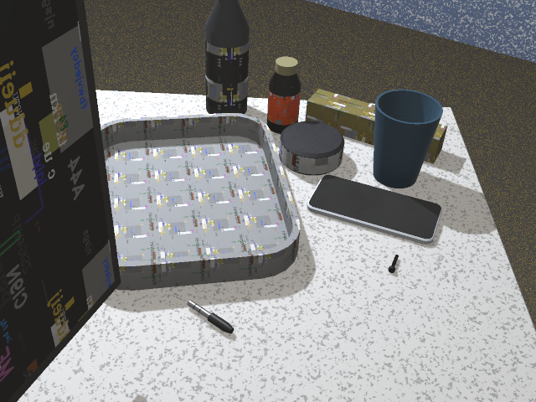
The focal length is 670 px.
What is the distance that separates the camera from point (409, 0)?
3161 mm

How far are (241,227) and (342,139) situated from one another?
19.8 cm

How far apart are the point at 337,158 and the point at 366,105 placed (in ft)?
0.38

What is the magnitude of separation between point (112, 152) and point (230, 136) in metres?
0.16

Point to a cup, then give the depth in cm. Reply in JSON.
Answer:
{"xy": [403, 138], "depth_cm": 79.6}

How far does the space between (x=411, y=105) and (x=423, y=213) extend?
5.70 inches

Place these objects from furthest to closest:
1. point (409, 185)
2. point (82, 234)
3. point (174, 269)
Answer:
1. point (409, 185)
2. point (174, 269)
3. point (82, 234)

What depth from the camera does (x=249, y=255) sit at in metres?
0.69

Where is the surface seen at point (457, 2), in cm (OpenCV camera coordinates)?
(86.7, -90.9, 304.8)

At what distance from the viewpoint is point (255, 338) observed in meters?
0.65

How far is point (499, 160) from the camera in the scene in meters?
2.39

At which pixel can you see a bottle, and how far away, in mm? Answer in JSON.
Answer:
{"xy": [284, 95], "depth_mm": 901}

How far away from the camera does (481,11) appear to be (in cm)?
301.4

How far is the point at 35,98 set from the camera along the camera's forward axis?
0.42 m

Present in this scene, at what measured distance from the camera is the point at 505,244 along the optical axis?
2037 mm

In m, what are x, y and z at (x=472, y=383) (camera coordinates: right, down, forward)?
(0.192, 0.171, 0.625)

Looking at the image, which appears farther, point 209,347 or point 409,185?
point 409,185

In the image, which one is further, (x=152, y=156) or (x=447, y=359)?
(x=152, y=156)

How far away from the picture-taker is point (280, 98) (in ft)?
2.97
